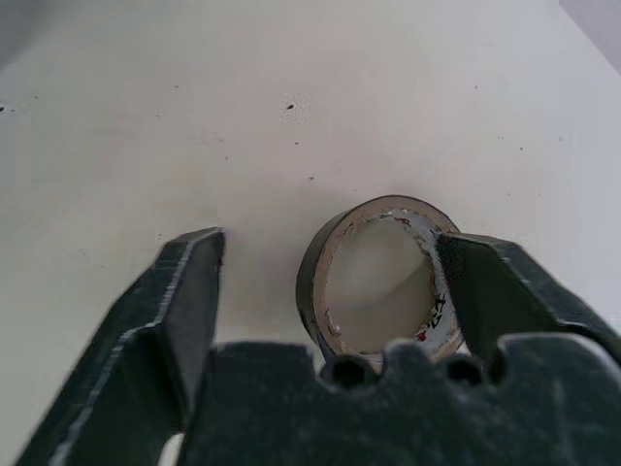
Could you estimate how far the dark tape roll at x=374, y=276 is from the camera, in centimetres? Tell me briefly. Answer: The dark tape roll at x=374, y=276 has a depth from the camera of 11.8 cm.
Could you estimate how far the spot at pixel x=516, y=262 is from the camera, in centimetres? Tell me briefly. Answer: The spot at pixel x=516, y=262 has a depth from the camera of 7.3 cm.
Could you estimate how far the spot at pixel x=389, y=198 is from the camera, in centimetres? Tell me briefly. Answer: The spot at pixel x=389, y=198 has a depth from the camera of 10.5 cm.
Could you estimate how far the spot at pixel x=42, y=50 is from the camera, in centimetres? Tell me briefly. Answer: The spot at pixel x=42, y=50 has a depth from the camera of 10.3 cm.
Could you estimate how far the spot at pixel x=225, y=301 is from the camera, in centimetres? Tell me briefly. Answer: The spot at pixel x=225, y=301 has a depth from the camera of 10.6 cm.
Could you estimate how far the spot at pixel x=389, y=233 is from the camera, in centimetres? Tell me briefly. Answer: The spot at pixel x=389, y=233 has a depth from the camera of 12.2 cm.
